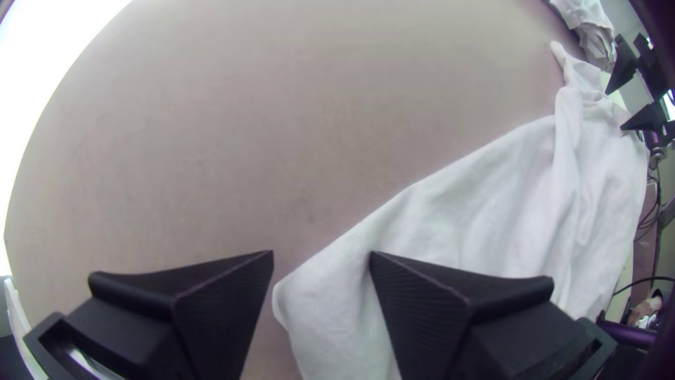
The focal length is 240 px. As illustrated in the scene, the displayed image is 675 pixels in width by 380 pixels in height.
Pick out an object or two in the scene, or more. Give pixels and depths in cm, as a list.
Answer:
- t-shirt (450,218): 11.7 cm

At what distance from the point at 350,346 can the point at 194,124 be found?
154 millimetres

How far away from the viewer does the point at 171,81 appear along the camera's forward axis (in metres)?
0.132

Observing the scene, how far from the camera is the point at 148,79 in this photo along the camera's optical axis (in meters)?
0.132

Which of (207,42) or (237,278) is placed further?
(207,42)

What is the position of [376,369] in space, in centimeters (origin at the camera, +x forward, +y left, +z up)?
(10.6, -3.1, -9.6)

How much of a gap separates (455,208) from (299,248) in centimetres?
8.7

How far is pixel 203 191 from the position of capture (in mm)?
126

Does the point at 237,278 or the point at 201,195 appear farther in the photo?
the point at 201,195

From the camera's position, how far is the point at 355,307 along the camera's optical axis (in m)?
0.109

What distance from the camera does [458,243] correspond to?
0.116 meters

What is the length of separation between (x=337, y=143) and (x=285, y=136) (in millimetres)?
29

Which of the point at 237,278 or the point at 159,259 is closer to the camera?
the point at 237,278

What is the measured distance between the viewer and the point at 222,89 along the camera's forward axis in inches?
5.21

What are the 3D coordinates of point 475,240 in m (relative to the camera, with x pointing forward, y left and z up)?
(0.116, -0.089, -0.026)

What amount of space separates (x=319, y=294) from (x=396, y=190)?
69mm

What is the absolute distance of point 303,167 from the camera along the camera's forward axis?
0.423 feet

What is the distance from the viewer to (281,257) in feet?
0.406
